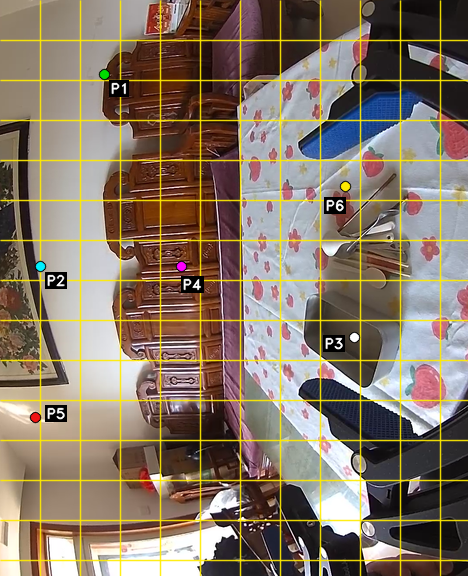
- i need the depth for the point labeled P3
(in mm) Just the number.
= 499
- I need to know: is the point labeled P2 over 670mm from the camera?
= yes
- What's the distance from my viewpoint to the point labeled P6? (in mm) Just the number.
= 456
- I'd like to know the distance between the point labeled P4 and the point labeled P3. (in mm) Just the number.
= 1239
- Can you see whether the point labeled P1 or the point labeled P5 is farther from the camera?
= point labeled P5
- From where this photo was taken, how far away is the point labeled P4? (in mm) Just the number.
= 1584
